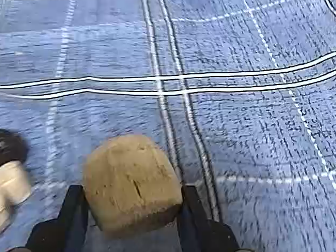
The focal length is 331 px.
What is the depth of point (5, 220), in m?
0.149
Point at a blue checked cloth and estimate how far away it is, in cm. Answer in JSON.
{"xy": [268, 109], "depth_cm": 19.3}
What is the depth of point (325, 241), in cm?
13.0
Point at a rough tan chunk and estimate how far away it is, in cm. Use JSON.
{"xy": [132, 190], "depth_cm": 10.4}
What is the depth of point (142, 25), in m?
0.263
